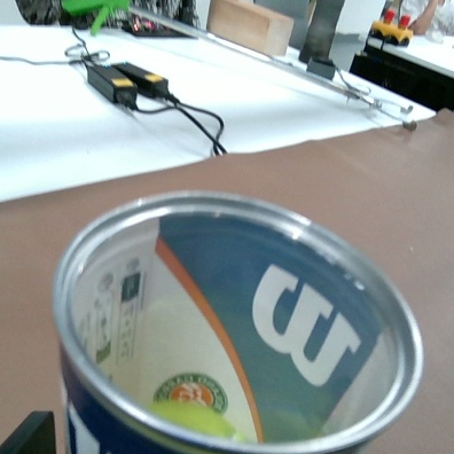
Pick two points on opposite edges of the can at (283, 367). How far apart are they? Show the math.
Physical span ≈ 9.0 cm
Edges: (61, 367), (422, 367)
Span in the image = 422 - 61 = 361 px
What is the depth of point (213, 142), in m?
0.66
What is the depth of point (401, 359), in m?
0.12
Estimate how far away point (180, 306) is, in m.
0.16
